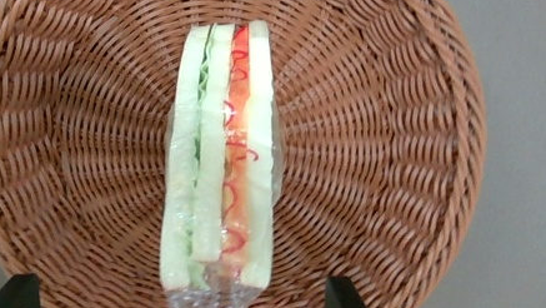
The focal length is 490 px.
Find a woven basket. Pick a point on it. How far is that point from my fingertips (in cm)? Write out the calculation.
Where the fingertips would meet: at (186, 283), depth ≈ 16.3 cm
Woven basket: at (70, 93), depth ≈ 31.2 cm
Ahead = object depth - fingertip depth = 31.2 - 16.3 = 14.9 cm
Right of the fingertips ≈ -8.5 cm
Down from the fingertips ≈ -7.5 cm
Straight-line distance = √(ahead² + right² + down²) = √(14.9² + (-8.5)² + (-7.5)²) = 18.7 cm
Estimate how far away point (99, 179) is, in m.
0.319
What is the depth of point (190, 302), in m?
0.204
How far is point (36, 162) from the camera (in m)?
0.309
